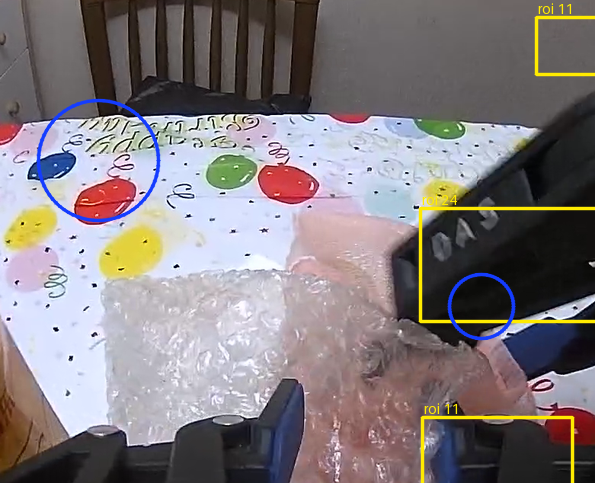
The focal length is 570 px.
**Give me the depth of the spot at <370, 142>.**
roughly 423 mm

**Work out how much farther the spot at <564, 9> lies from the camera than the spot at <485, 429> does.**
roughly 918 mm

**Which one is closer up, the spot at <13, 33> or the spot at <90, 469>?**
the spot at <90, 469>

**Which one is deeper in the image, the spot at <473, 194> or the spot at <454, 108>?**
the spot at <454, 108>

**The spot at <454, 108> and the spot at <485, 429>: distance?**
roughly 1136 mm

